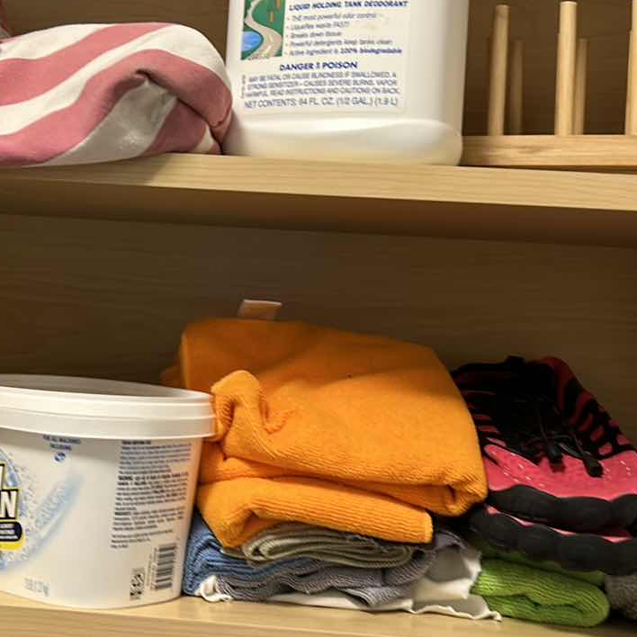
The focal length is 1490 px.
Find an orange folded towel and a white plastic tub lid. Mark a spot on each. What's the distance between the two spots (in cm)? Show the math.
Orange folded towel: pixel (326, 430), depth ≈ 88.3 cm
White plastic tub lid: pixel (82, 406), depth ≈ 84.9 cm
Offset in the image plane ≈ 14.4 cm
Depth offset = 88.3 − 84.9 = 3.4 cm
Distance = √(offset in the image plane² + depth offset²) = √(14.4² + 3.4²) = 14.8 cm
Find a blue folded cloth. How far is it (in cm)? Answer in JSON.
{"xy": [300, 570], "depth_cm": 89.3}
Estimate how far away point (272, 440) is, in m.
0.883
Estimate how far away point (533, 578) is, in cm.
89.3
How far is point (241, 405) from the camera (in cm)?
89.3
